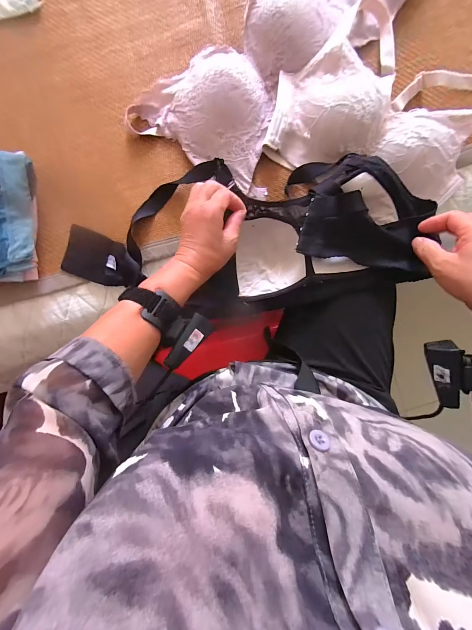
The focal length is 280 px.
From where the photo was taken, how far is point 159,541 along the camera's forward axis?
123mm

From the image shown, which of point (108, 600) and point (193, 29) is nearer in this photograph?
point (108, 600)

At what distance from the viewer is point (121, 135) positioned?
1.388 feet

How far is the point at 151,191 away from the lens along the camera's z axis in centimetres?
42.6

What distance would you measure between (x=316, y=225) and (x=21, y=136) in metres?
0.461

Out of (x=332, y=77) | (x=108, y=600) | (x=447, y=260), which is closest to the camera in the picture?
(x=108, y=600)

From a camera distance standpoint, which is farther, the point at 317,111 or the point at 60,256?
the point at 60,256

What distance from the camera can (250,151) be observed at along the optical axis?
409 mm

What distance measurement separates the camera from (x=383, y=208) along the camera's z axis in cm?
35.8

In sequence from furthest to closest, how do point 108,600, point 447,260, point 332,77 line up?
point 332,77 > point 447,260 > point 108,600

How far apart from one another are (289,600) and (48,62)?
65.1 cm

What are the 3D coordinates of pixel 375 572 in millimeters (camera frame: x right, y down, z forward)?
(59, 110, 120)

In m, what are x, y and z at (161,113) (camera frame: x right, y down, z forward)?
(-0.109, -0.297, 0.415)

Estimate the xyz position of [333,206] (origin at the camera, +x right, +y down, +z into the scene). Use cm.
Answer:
(11.7, -13.1, 34.0)

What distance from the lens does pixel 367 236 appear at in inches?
13.52

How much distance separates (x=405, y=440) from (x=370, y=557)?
0.060 m

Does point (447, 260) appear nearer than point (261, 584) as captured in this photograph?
No

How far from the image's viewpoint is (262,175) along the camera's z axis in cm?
42.9

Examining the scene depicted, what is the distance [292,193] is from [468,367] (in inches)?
12.38

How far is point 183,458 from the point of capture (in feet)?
0.485

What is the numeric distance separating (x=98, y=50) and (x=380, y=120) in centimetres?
43.1

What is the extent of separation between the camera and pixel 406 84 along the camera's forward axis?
1.380 feet

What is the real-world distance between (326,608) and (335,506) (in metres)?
0.036
